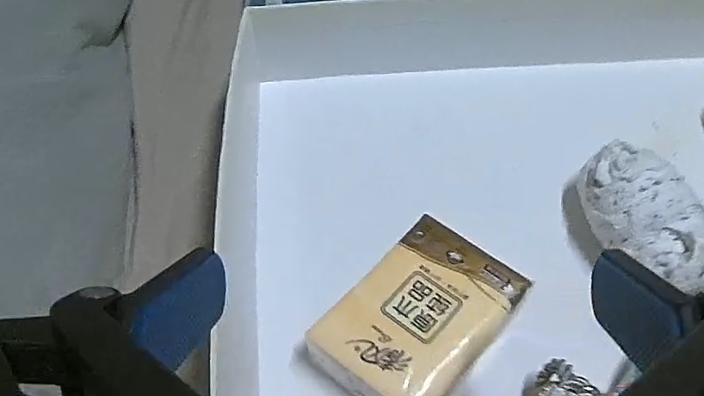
**Poking the pale knitted toy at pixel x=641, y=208 so it moves away from the image's vertical centre line: left or right side?
A) left
B) right**
A

**If the tan tissue packet at pixel x=416, y=321 were nudged slightly to the left in the image, would the gap between it and the pale knitted toy in the photo shrink?
A) yes
B) no**
B

**If you read the image row by row starting at the top edge, which of the tan tissue packet at pixel x=416, y=321 or the pale knitted toy comes up first?
A) the pale knitted toy
B) the tan tissue packet**
A

